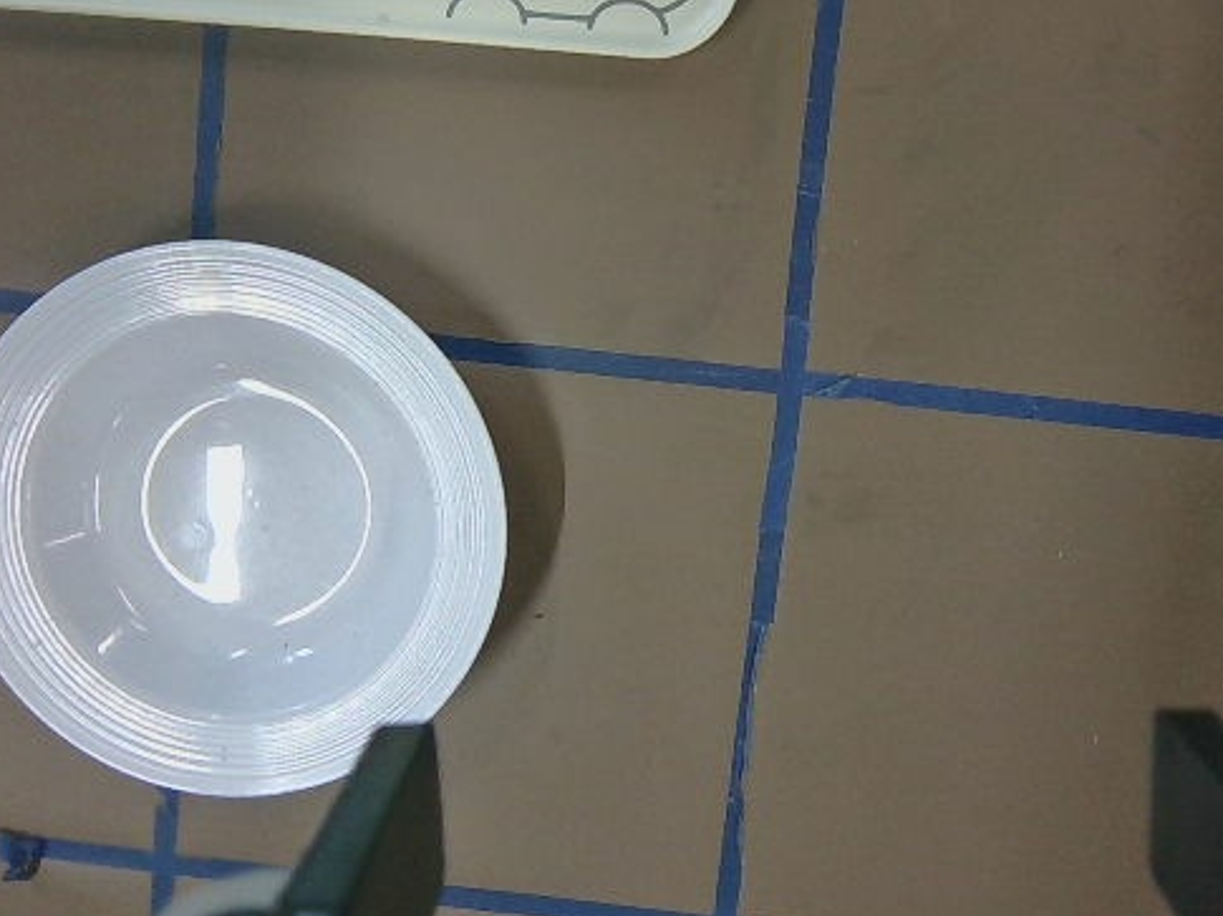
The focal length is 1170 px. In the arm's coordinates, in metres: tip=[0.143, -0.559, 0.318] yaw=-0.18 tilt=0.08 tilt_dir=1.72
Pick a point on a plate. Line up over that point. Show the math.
Plate: at (225, 510)
Spot straight below the gripper: (752, 429)
Gap right in the picture ≈ -0.219 m
Gap up in the picture ≈ -0.030 m
Picture right, in the arm's axes = (cos(yaw), sin(yaw)) = (cos(-0.18), sin(-0.18)) = (0.984, -0.179)
Picture up, in the arm's axes = (-sin(yaw), cos(yaw)) = (0.179, 0.984)
Move = gap right · picture right + gap up · picture up = -0.219 · (0.984, -0.179) + (-0.030) · (0.179, 0.984) = (-0.221, 0.010) m
New position = tip + move = (0.143, -0.559) + (-0.221, 0.010) = (-0.078, -0.549) m
Length of the move = √((-0.221)² + 0.010²) = 0.221 m
Lined up before moving (within 0.02 m)? 0.221 ≥ 0.02, so no
